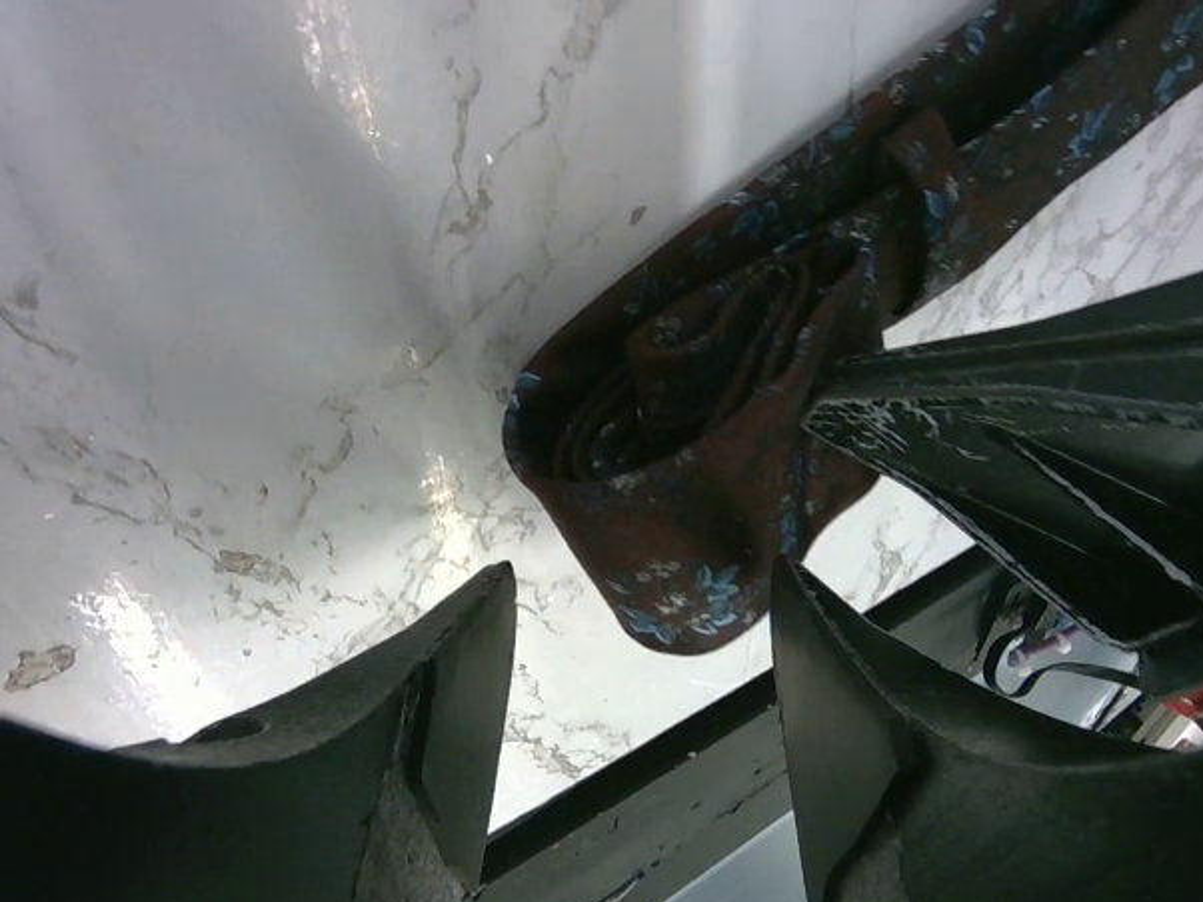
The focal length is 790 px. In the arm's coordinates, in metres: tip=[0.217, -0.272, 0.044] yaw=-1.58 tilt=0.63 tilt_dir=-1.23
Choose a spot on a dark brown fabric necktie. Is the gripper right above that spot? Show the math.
Dark brown fabric necktie: pixel (654, 435)
Where the gripper would land: (642, 582)
Error right in the image: about 0.011 m
Error up in the image: about 0.022 m
Image right, in the arm's axes = (cos(yaw), sin(yaw)) = (cos(-1.58), sin(-1.58)) = (-0.009, -1.000)
Image up, in the arm's axes = (-sin(yaw), cos(yaw)) = (1.000, -0.009)
Move = error right * image right + error up * image up = 0.011 * (-0.009, -1.000) + 0.022 * (1.000, -0.009) = (0.022, -0.011) m
Target = tip + move = (0.217, -0.272) + (0.022, -0.011) = (0.239, -0.283) m
Distance to move = sqrt(0.022^2 + (-0.011)^2) = 0.025 m
Lined up (within 0.02 m)? 0.025 >= 0.02, so no
